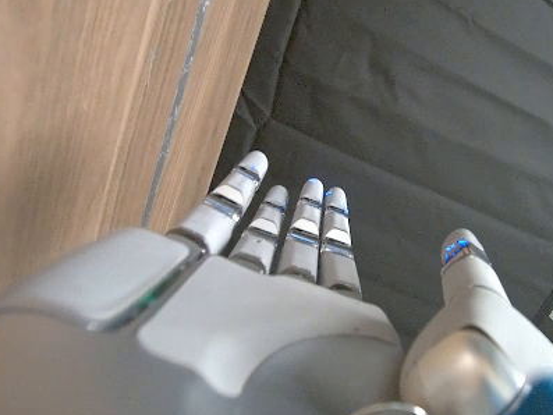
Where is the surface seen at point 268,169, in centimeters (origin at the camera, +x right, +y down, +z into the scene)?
(-1.0, -6.9, 62.2)

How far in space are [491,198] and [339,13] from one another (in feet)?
1.47

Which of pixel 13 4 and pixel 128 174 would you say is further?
pixel 128 174

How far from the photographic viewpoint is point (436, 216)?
23.59 inches

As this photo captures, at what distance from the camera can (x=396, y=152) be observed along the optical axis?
0.57 meters

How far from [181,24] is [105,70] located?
9.9cm

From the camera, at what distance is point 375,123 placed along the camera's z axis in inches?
22.23

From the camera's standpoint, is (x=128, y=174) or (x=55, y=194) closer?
(x=55, y=194)

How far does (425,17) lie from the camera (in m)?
0.50

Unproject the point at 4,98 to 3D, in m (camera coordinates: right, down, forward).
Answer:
(-0.120, -0.047, 0.174)

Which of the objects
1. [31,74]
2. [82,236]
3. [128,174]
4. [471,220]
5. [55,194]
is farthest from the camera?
[471,220]

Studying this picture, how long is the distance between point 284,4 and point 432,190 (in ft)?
1.37

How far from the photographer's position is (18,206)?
8.34 inches

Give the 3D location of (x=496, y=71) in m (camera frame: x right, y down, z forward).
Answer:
(0.409, -0.236, 0.504)

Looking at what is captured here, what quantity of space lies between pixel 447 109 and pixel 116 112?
0.53 metres

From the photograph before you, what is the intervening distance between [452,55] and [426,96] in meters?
0.08

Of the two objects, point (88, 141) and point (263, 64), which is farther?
point (263, 64)

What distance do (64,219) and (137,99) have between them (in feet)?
0.32

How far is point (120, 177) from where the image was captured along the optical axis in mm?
306

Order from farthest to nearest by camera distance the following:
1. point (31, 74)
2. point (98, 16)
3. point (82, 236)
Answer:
point (82, 236) > point (98, 16) > point (31, 74)

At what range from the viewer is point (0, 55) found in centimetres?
16.3

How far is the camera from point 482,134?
0.54m

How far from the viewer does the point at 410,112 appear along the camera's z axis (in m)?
0.55
